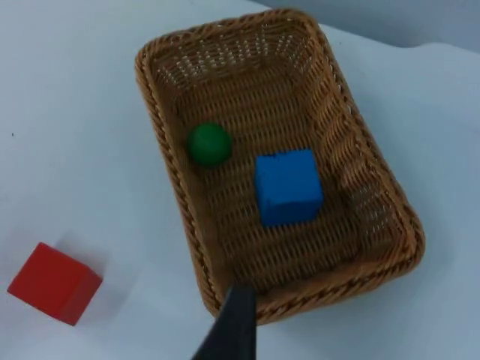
Question: Tell me how wide the red cube at (54, 283) is. Give it in cm. No need to be exact. Don't use digits.
Answer: six centimetres

Question: teleop here, will the basket at (257, 74) fit between the pads at 30 centimetres open?
Answer: yes

Question: How far away does the red cube at (54, 283) sit from the point where this was shot (cm)? No need to be exact. Don't use digits.
Answer: thirty-seven centimetres

Question: Along the viewing direction, how far away is the basket at (257, 74) (cm)? No need to be exact. Don't use digits.
Answer: fifty centimetres

Question: what is distance between the blue block at (287, 179) and the basket at (257, 74)
Give it in cm. No need to be exact. Don't use digits.
Answer: sixteen centimetres

